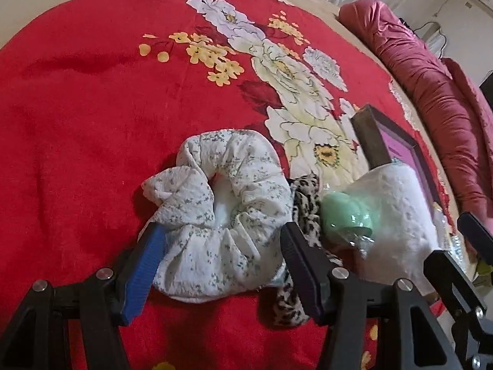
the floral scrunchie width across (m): 0.080
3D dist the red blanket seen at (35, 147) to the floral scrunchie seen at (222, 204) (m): 0.129
